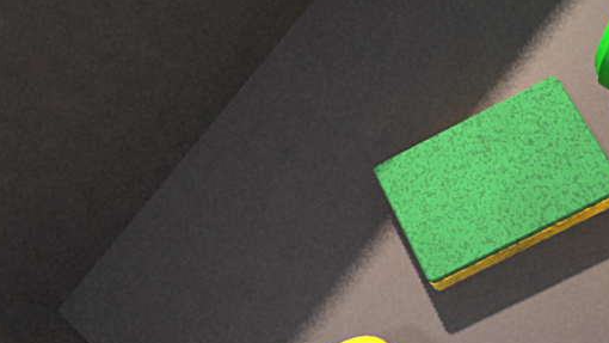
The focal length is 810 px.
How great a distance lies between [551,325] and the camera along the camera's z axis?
39.7cm

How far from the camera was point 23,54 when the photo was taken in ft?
1.108

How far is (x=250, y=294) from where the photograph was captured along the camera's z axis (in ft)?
1.457

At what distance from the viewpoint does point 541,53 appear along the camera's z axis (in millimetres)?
440

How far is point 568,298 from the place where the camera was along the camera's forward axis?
15.69 inches

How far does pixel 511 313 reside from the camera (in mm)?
404

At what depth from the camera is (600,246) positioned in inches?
15.82

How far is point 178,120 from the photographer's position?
45.3 centimetres

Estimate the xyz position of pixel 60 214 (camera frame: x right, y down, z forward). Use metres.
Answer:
(-0.127, 0.022, 0.421)

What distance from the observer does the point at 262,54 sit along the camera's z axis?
480 millimetres
